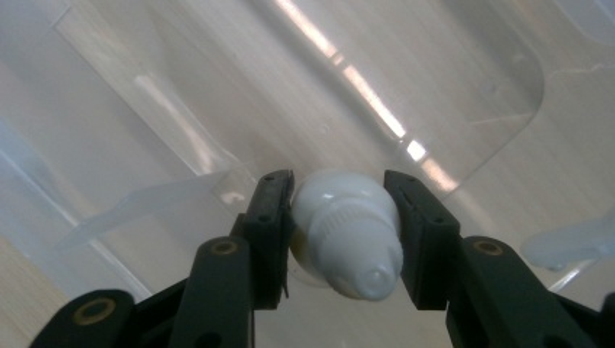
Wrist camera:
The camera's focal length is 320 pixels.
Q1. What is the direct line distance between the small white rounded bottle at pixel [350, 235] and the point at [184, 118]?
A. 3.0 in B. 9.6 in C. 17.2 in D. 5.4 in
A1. D. 5.4 in

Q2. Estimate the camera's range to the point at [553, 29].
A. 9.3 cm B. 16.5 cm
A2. B. 16.5 cm

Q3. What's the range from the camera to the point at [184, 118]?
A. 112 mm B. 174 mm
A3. B. 174 mm

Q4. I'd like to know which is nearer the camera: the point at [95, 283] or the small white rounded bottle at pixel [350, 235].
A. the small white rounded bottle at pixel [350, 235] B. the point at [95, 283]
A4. A. the small white rounded bottle at pixel [350, 235]

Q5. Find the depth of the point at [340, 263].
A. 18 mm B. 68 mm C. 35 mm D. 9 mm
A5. B. 68 mm

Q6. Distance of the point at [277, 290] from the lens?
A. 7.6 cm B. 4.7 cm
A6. A. 7.6 cm

